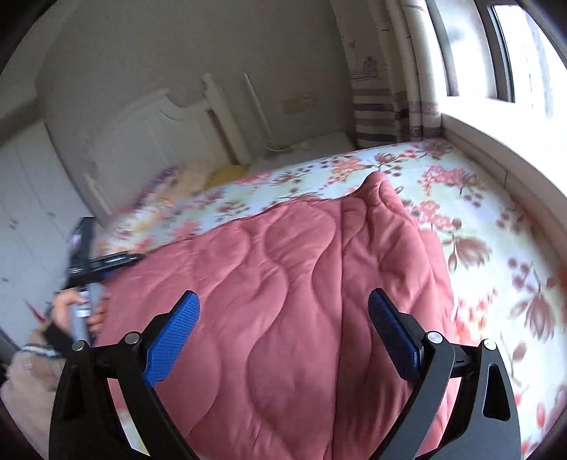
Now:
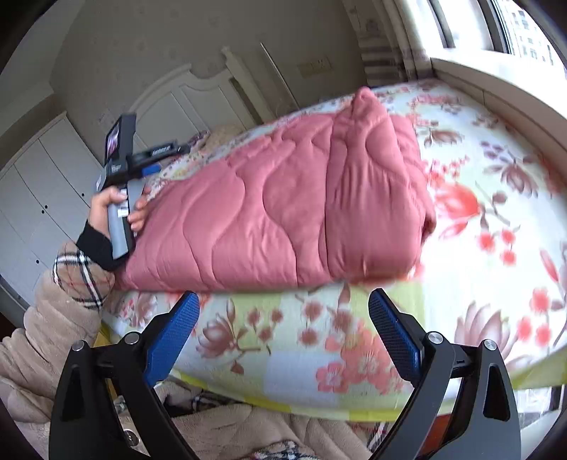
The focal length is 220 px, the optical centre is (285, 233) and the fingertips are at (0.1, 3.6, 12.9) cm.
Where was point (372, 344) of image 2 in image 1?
out of view
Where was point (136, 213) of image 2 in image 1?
[95, 316]
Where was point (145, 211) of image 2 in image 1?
[103, 313]
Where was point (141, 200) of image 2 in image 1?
[99, 305]
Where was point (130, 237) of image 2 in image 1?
[89, 337]
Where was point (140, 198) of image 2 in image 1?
[99, 303]
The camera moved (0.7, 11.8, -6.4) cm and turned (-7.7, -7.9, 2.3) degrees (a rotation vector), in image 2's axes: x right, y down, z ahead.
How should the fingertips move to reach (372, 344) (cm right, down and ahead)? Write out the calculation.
Match in image 1: out of view, so can't triangulate
Depth ~ 13.1 cm
Right of the camera ~ 6.1 cm
Down from the camera ~ 7.8 cm
From the fingertips = (right, down, depth) - fingertips = (6.1, 7.8, 13.1) - (0.1, 3.6, 12.9) = (6.0, 4.2, 0.2) cm
Would closing now pinch that exact spot? no
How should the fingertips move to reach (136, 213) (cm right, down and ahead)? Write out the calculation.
Match in image 1: (95, 316)
Lens distortion: too large to triangulate
Depth ~ 26.5 cm
Right of the camera ~ -21.7 cm
Down from the camera ~ -3.0 cm
From the fingertips = (right, down, depth) - fingertips = (-21.7, -3.0, 26.5) - (0.1, 3.6, 12.9) = (-21.8, -6.6, 13.6) cm
Would closing now pinch that exact spot? no
